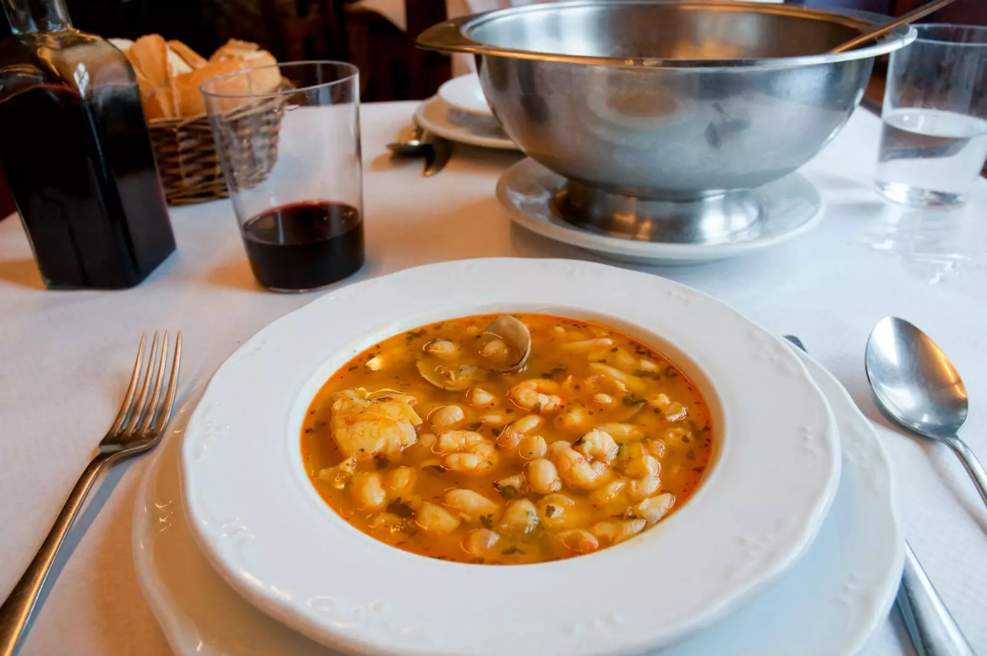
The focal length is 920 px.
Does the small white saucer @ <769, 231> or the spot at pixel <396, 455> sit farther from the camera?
the small white saucer @ <769, 231>
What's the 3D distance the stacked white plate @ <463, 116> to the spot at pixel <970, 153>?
33.5 centimetres
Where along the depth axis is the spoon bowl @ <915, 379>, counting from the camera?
38.7 centimetres
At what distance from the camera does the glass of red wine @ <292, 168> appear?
50.8 centimetres
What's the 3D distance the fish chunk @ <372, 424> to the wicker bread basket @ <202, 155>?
29.8 centimetres
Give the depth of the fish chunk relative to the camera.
35.0 centimetres
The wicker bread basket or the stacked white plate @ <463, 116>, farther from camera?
the stacked white plate
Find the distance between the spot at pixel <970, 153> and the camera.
51.6 centimetres
